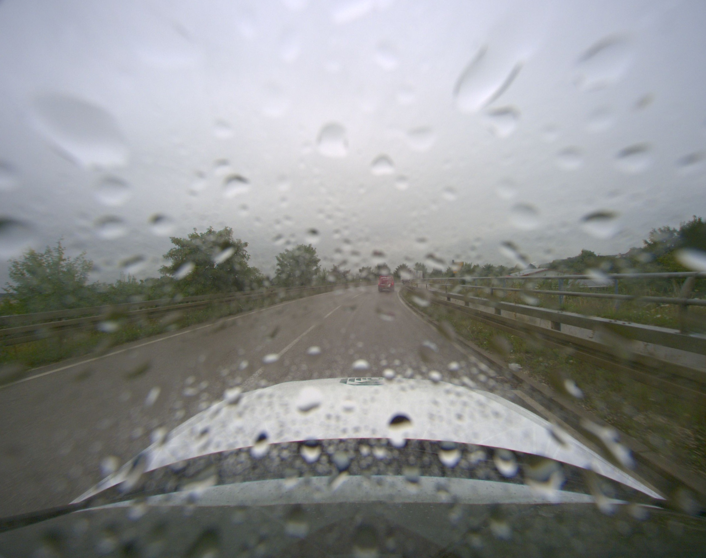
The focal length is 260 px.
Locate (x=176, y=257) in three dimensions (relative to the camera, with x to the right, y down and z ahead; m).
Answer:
(-11.82, -1.29, 17.25)

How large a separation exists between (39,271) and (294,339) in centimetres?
1091

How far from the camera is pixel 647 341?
9.43 ft

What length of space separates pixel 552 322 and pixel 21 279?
16290mm

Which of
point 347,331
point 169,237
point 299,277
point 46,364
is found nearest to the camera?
point 46,364

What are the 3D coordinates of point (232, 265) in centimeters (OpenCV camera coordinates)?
(-821, -78, 1734)

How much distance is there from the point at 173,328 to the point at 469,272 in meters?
54.9

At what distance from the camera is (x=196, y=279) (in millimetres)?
16283

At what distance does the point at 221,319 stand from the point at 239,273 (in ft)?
28.0

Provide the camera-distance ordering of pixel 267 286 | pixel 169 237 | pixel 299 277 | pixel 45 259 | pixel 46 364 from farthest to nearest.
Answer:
pixel 299 277 → pixel 267 286 → pixel 169 237 → pixel 45 259 → pixel 46 364

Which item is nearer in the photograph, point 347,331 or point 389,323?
point 347,331

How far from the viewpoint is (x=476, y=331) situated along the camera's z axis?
641 cm

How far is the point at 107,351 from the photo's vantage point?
19.1ft

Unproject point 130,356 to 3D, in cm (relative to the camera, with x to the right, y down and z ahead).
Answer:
(-470, 161, 546)

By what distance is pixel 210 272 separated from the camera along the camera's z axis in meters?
17.1

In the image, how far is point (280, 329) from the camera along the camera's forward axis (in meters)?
8.08

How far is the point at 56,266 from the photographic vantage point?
10366 mm

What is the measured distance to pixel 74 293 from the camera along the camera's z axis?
9292 millimetres

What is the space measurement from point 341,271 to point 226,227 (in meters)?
33.9

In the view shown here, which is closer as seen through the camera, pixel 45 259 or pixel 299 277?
pixel 45 259

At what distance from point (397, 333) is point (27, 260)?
13666 mm

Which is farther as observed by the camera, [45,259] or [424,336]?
[45,259]

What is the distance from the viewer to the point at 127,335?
260 inches
